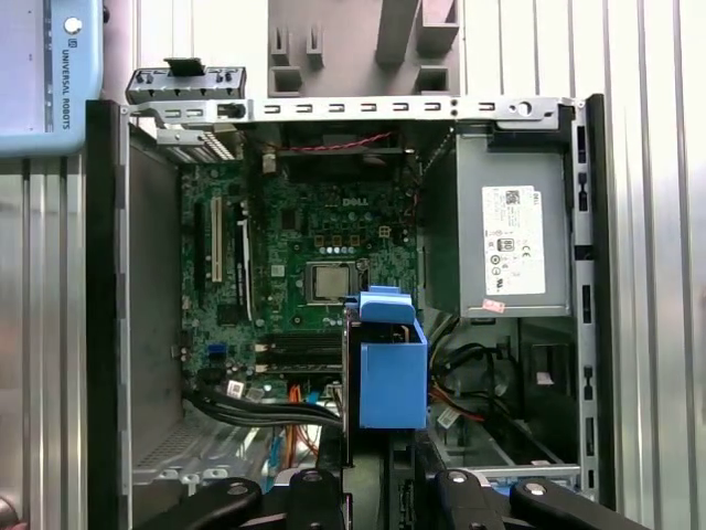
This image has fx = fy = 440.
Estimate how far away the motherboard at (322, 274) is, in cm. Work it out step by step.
True size ≈ 24.1 cm
Opposite edges: (182, 274), (417, 274)
Apparent size = 417 - 182 = 235 px
Depth = focal length × true size / apparent size = 440 × 24.1 / 235 = 45.1 cm
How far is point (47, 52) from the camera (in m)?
0.432
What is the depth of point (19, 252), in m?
0.462
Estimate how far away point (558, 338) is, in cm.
35.2
